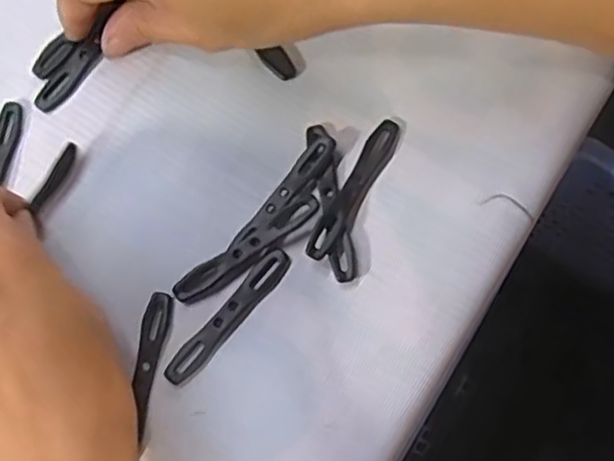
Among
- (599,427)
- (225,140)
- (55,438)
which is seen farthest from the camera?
(599,427)

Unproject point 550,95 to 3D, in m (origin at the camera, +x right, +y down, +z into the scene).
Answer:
(0.105, -0.057, 0.296)

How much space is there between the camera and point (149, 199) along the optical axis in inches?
11.40

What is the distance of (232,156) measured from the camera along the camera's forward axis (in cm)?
29.4

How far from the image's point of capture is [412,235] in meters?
0.281

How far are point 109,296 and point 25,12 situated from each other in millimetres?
138

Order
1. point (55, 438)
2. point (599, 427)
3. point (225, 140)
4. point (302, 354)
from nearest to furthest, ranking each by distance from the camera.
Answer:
1. point (55, 438)
2. point (302, 354)
3. point (225, 140)
4. point (599, 427)

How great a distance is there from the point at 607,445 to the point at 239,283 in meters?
0.270

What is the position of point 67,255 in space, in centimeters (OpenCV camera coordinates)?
(-9.9, 1.1, 28.0)

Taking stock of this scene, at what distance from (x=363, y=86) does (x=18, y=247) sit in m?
0.158

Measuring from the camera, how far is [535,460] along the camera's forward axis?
399 mm

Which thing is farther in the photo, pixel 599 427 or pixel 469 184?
pixel 599 427

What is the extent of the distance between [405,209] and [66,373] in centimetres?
14.9

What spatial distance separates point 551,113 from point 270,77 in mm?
122

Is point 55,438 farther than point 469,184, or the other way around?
point 469,184

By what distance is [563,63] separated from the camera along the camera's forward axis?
299mm

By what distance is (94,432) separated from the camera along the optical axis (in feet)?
0.690

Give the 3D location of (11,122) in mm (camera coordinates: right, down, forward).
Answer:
(-128, -46, 299)

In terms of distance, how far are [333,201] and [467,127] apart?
67 millimetres

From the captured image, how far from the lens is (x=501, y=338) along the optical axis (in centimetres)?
41.5

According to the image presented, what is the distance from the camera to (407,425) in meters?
0.260

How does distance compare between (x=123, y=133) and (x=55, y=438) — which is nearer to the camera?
(x=55, y=438)

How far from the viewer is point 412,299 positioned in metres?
0.274
